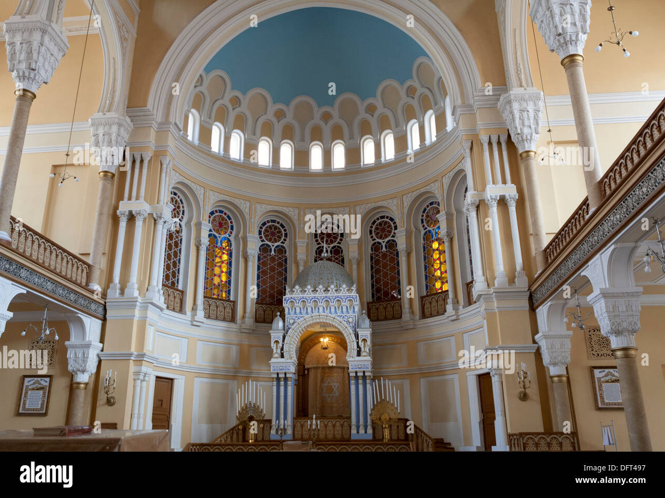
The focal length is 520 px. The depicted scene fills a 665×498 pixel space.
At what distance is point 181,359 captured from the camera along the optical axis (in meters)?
14.4

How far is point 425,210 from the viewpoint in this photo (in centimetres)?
1711

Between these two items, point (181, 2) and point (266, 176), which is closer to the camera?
point (181, 2)

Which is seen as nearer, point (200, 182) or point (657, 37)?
point (657, 37)

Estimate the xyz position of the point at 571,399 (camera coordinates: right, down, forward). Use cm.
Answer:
(514, 324, 1116)

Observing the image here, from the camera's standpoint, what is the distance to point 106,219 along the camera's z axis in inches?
504

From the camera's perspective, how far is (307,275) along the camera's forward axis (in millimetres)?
15539

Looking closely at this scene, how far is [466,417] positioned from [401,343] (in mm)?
3023

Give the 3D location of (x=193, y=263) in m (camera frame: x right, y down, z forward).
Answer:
(-4.23, 0.44, 15.83)

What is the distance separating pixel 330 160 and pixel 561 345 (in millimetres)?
10935

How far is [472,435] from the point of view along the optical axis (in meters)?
13.3

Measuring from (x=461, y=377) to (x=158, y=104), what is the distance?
36.3 feet

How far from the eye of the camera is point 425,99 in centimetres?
1719

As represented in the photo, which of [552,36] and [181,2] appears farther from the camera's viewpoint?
[181,2]

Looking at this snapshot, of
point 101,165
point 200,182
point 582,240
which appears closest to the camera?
point 582,240

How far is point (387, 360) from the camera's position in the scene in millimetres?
15866

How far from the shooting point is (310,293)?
48.6 feet

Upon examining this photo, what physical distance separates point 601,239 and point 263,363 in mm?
11156

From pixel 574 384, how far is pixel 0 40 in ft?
57.2

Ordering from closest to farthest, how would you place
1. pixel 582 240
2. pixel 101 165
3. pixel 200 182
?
pixel 582 240 < pixel 101 165 < pixel 200 182

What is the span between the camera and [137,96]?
555 inches

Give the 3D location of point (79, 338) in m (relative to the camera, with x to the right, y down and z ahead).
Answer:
(-5.68, 2.01, 11.67)

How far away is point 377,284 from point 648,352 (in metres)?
8.15
